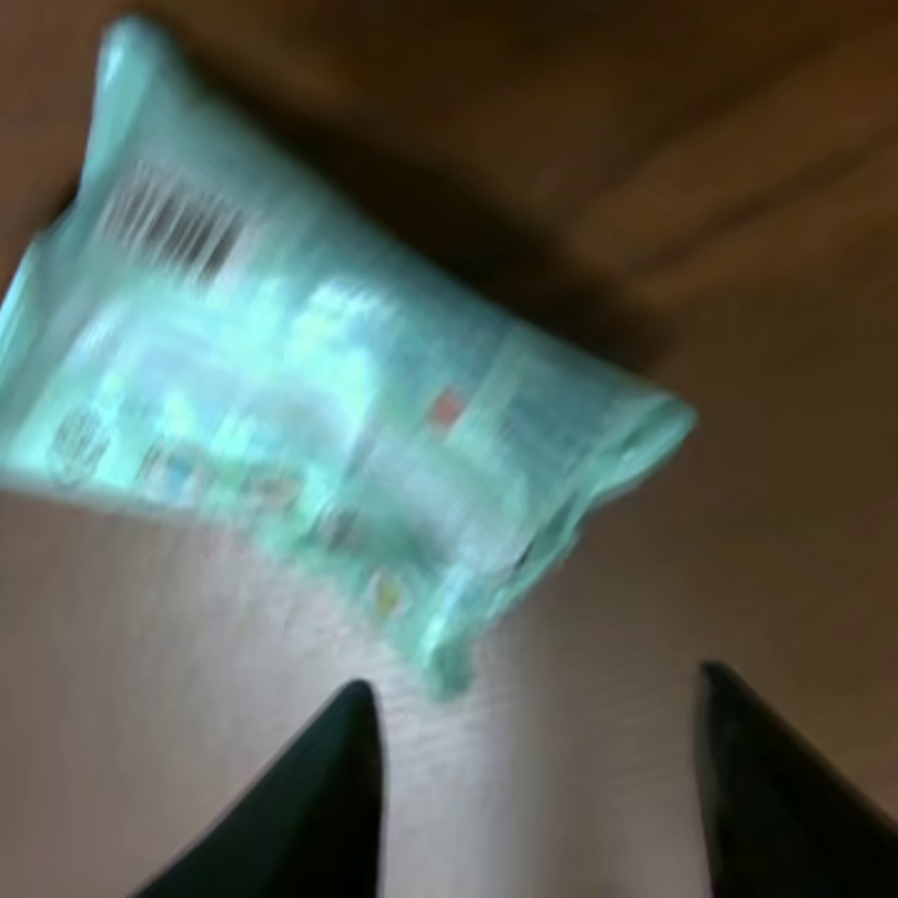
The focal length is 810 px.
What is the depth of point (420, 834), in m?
0.23
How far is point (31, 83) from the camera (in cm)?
15.0
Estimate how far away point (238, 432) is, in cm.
15.5
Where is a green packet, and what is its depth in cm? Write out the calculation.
Pixel: (243, 372)
Edge pixels: (35, 240), (525, 589)
Apparent size = sqrt((525 - 35)^2 + (589 - 240)^2) = 602 px
Real size: about 11.3 cm
Distance = focal length * real size / apparent size = 810 * 11.3 / 602 = 15.2 cm
